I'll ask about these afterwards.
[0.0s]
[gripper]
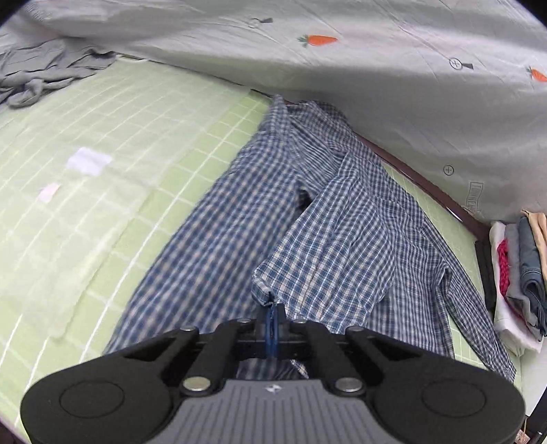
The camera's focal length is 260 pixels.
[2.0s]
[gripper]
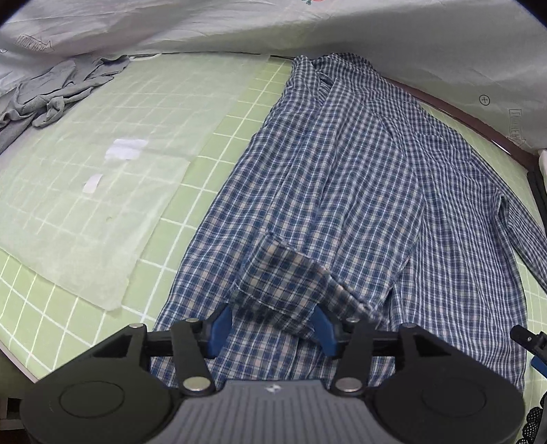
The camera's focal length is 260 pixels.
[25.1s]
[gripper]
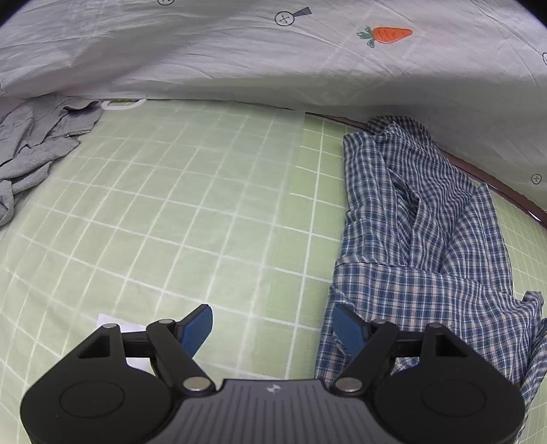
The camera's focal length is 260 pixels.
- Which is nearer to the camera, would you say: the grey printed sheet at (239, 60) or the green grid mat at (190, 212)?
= green grid mat
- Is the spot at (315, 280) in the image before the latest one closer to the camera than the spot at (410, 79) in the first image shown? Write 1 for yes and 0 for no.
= 1
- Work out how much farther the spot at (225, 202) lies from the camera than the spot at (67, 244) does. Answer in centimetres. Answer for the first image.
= 8.3
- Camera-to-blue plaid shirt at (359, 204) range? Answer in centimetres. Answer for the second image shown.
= 25.1
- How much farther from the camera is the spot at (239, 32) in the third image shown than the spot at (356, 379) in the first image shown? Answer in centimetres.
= 25.0
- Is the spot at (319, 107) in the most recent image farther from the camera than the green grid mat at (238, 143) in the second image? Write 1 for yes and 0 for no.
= 1
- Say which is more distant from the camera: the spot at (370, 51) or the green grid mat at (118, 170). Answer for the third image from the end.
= spot at (370, 51)
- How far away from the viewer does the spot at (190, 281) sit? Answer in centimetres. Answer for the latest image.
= 20.5
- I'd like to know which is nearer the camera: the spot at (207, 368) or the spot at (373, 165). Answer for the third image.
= spot at (207, 368)
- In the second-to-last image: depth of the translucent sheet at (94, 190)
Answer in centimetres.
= 25.1
